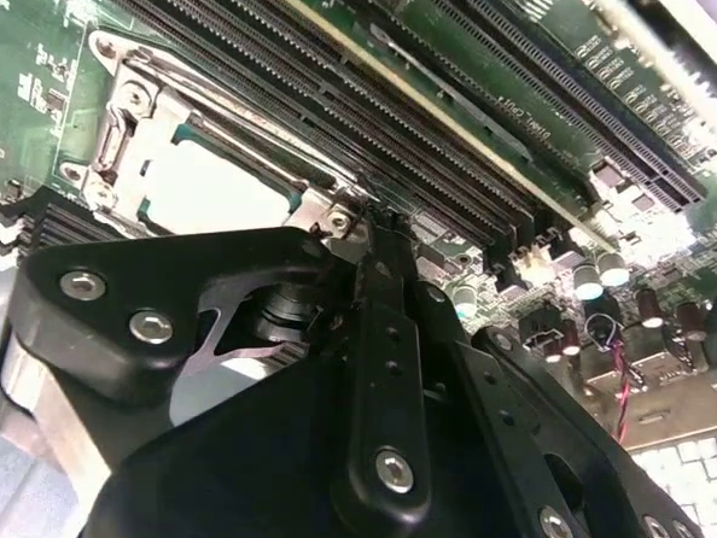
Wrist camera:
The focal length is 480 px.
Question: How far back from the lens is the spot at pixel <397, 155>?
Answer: About 5.4 inches

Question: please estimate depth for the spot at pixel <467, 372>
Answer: About 3.6 inches

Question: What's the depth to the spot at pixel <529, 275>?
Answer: About 5.6 inches

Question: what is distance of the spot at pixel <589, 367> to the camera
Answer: About 7.2 inches

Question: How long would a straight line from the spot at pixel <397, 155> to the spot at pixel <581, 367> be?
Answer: About 4.5 inches

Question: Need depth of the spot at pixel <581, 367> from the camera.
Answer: About 7.3 inches

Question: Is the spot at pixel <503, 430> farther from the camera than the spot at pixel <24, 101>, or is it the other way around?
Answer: The spot at pixel <24, 101>

